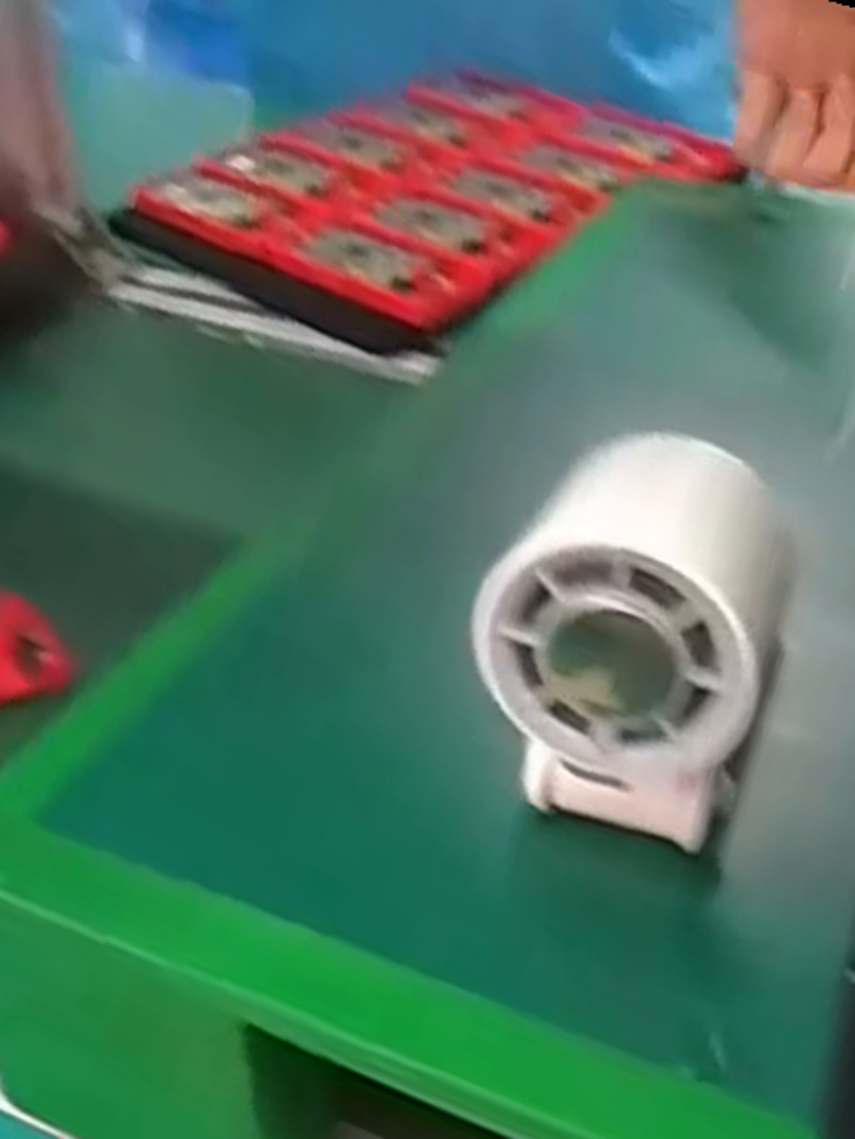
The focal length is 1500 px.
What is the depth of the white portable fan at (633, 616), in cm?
36.1
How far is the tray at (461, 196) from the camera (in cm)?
93.2
